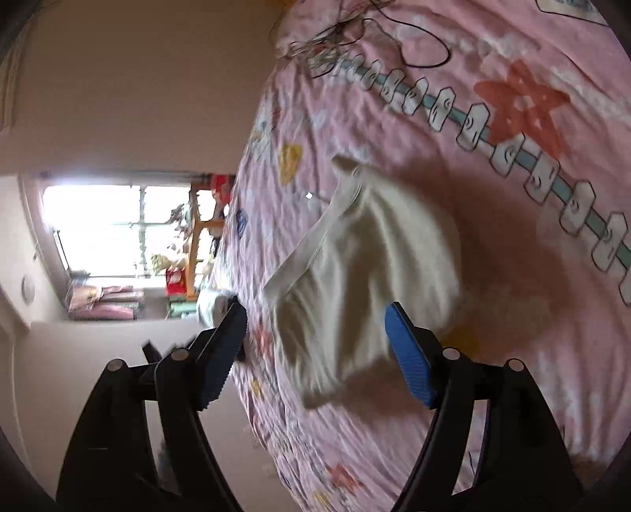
(1) For this image, determine the depth of the spot at (x=370, y=392).
Solution: approximately 409 mm
(2) How much is the distance from the spot at (x=514, y=199) to the spot at (x=330, y=247)?
Solution: approximately 310 mm
(3) For the log: distance between the spot at (x=154, y=322) and the spot at (x=370, y=392)?
Solution: approximately 2228 mm
(4) Guess how far the spot at (x=519, y=260) is from the lens.
Solution: approximately 216 mm
(5) Need the camera-distance difference: the spot at (x=330, y=247) minus the spot at (x=514, y=199).
Solution: approximately 217 mm
(6) The spot at (x=145, y=232) — depth?
Solution: approximately 2252 mm
